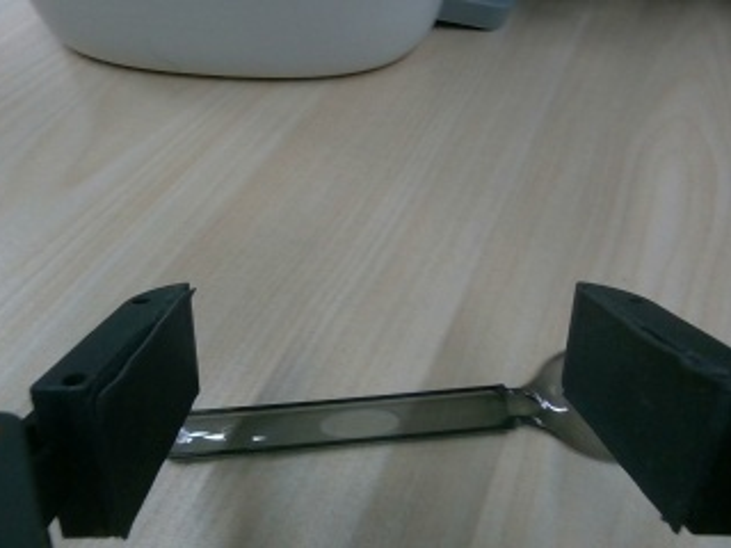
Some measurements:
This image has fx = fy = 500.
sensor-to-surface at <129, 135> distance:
181 millimeters
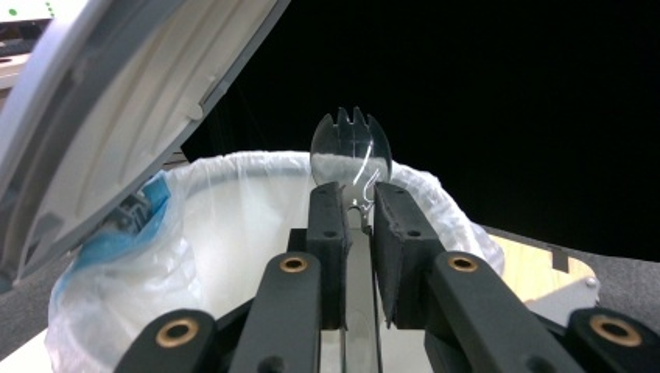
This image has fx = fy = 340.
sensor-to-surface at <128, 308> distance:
179 millimeters
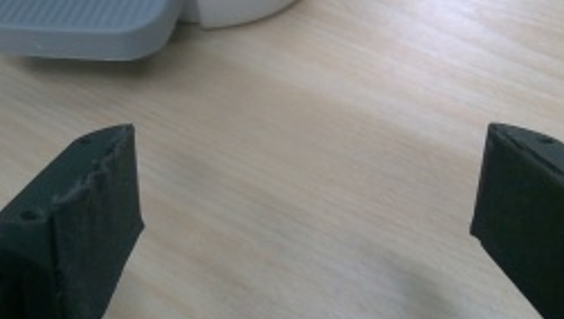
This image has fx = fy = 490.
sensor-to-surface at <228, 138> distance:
148 millimeters
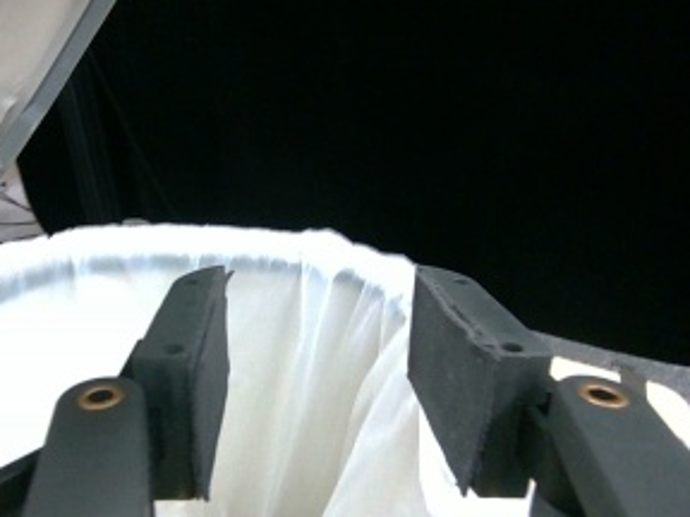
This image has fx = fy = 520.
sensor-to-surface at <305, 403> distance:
244 millimeters
